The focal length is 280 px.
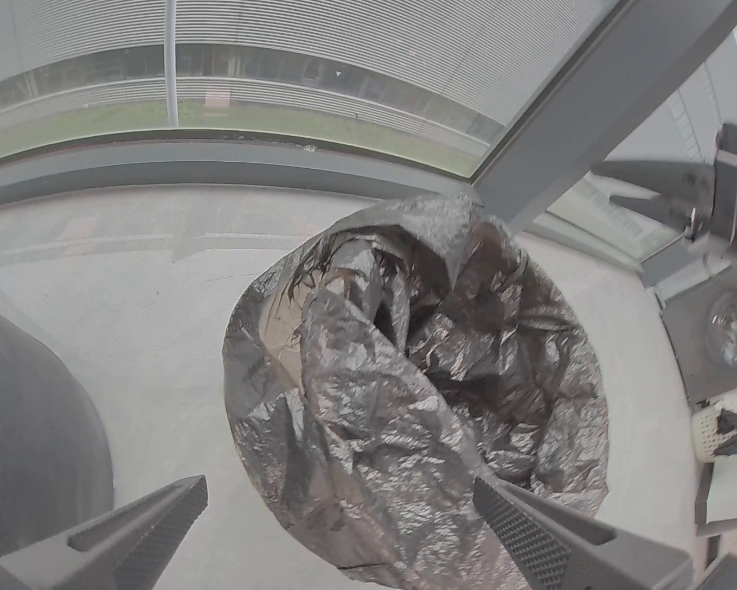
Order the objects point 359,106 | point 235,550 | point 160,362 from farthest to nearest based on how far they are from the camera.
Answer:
1. point 359,106
2. point 160,362
3. point 235,550

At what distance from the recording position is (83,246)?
290mm

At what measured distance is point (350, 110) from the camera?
477 mm

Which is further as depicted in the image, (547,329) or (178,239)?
(178,239)

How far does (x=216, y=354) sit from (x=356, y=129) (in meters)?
0.47

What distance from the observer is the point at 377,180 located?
52.2cm

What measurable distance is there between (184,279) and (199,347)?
0.331 ft

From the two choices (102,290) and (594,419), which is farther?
(102,290)

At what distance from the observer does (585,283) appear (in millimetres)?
830

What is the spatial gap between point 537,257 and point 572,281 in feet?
0.57

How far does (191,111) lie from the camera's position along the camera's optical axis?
382mm

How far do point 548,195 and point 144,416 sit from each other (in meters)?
0.75

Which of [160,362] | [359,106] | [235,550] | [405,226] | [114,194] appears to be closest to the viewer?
[405,226]

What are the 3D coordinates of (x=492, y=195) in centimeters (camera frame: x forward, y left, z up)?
(61.8, -28.2, 23.0)

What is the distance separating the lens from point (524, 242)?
74.0 cm

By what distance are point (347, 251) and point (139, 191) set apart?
45.4 cm

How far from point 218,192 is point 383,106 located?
1.081 ft

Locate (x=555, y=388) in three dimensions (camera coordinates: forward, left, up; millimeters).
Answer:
(191, -147, -66)

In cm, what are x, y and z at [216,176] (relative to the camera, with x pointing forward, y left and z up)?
(41.7, 24.3, 20.3)

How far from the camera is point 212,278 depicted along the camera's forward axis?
34.9cm

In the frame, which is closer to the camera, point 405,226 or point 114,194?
point 405,226

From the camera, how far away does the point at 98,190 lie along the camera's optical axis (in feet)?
1.11

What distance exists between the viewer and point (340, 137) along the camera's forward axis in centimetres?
51.7
